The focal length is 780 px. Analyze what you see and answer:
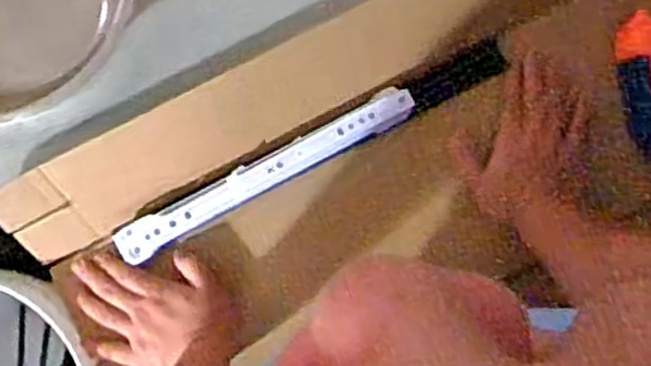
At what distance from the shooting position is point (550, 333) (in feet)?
2.48

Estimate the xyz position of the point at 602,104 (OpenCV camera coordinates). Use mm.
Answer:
(259, -74, 731)

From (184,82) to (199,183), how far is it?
9.9cm

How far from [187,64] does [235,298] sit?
0.23 m

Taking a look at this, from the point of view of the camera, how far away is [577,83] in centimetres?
73.3

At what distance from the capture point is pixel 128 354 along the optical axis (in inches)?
28.57

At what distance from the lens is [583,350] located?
743mm

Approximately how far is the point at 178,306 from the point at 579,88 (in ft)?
1.39

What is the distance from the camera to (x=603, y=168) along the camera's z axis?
738 mm

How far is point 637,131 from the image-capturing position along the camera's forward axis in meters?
0.73

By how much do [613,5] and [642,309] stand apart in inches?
11.05

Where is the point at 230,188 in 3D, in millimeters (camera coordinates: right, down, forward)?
(-89, 5, 728)

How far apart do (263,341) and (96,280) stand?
0.17m

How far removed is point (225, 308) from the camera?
29.48 inches

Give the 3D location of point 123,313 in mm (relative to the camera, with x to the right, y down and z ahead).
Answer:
(-188, 121, 729)

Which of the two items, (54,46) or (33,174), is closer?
(33,174)

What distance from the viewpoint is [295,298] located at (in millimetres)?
774

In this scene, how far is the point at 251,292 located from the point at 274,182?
0.11 metres

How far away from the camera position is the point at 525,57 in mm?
741

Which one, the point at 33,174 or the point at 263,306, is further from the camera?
the point at 263,306
